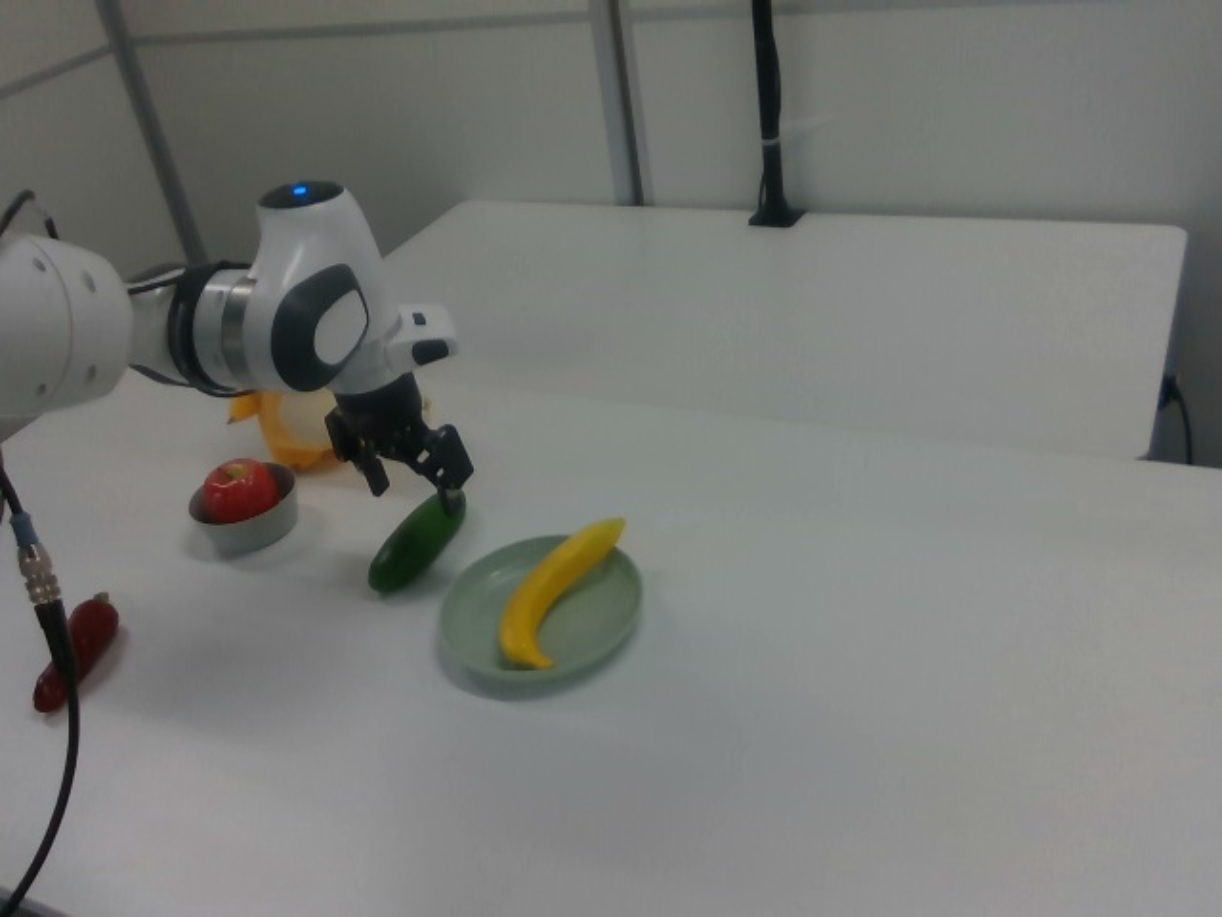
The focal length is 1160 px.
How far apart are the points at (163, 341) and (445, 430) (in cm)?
26.5
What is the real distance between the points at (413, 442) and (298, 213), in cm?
25.2
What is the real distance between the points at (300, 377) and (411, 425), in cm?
17.9
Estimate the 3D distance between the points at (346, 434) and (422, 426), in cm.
10.0
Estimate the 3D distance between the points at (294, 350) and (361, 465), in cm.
27.4
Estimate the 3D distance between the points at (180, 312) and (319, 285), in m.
0.111
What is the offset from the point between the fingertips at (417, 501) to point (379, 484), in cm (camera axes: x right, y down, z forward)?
-4.0, -1.7, 1.0
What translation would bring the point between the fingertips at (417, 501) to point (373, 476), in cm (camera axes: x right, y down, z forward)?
-4.4, -2.5, 0.0
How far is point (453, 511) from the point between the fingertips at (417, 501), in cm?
5.2
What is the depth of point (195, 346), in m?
0.907
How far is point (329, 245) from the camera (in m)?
0.930
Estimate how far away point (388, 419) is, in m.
1.054
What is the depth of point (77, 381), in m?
0.691
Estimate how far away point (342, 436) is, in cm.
113.6
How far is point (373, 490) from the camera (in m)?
1.172
